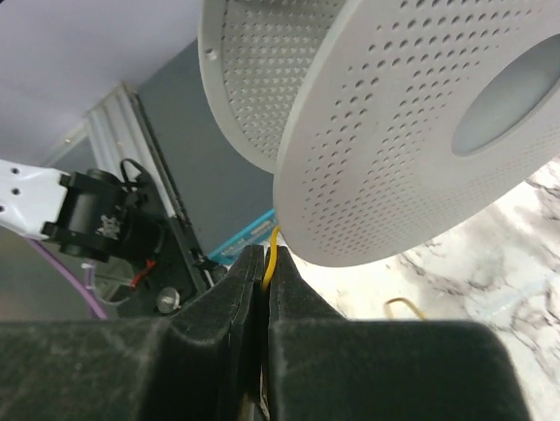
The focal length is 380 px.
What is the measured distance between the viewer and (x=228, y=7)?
0.128m

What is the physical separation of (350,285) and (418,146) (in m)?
0.264

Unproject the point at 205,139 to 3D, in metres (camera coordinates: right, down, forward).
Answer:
(-0.088, -0.084, 0.449)

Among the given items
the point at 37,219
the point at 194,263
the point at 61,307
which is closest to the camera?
the point at 37,219

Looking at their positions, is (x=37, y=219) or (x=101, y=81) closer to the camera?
(x=37, y=219)

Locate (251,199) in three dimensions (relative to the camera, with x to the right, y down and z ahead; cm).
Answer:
(-2.9, -1.1, 39.7)

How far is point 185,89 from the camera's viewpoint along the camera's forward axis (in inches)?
19.20

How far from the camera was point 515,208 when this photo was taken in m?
0.329

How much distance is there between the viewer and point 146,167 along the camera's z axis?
1.764 feet

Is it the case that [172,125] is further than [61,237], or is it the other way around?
[172,125]

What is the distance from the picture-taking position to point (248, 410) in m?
0.079

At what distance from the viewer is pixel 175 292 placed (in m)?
0.442

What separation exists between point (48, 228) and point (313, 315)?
13.23 inches

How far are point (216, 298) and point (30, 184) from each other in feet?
1.050

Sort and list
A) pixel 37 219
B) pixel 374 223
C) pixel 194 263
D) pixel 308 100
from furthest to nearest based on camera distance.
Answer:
pixel 194 263 > pixel 37 219 > pixel 374 223 > pixel 308 100

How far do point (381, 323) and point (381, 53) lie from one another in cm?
6.7

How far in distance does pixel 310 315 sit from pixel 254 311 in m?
0.016

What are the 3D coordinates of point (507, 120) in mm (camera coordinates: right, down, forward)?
(92, -37, 152)

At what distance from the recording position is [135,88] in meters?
0.635

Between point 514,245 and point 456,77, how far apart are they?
274 millimetres

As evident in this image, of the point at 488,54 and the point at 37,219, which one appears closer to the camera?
the point at 488,54

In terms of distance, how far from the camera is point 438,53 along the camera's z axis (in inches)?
3.66

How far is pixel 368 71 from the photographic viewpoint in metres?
0.085
